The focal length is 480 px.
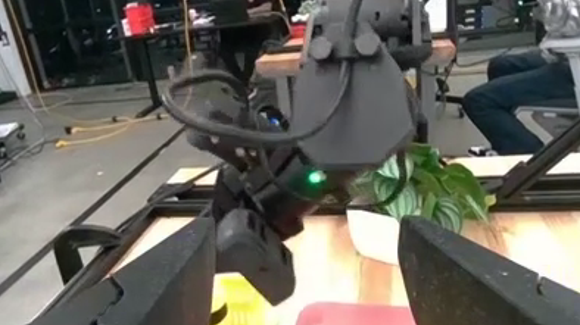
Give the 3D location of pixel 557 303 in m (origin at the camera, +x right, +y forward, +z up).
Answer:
(0.037, 0.067, -0.020)

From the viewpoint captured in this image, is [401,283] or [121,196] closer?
[401,283]

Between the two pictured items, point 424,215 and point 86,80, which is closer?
point 424,215

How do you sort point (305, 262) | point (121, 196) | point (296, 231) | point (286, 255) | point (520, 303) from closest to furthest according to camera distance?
point (520, 303) → point (286, 255) → point (296, 231) → point (305, 262) → point (121, 196)

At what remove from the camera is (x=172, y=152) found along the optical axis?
3.809 metres

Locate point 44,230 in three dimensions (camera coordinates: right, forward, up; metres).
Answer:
(-1.469, 2.786, -0.406)

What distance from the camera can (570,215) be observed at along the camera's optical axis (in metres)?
0.619

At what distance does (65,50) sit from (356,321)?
6.068 m

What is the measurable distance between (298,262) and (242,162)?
0.305 metres

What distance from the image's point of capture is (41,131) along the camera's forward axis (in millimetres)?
4823

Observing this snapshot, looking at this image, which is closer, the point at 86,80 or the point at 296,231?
the point at 296,231

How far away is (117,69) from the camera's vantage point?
563.1cm

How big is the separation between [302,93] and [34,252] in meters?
2.741

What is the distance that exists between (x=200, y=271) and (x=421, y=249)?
0.043 metres

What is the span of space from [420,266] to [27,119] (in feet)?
19.599

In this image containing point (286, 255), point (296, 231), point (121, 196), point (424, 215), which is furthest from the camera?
point (121, 196)

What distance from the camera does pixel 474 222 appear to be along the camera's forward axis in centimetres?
63.2

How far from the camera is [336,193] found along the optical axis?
1.079ft

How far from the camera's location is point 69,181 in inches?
136.61

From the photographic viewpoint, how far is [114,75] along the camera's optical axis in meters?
5.659

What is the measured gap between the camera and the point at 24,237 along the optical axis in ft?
8.922

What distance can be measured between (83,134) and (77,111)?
0.897 metres

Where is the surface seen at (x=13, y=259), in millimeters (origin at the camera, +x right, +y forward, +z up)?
(-1485, 2490, -523)
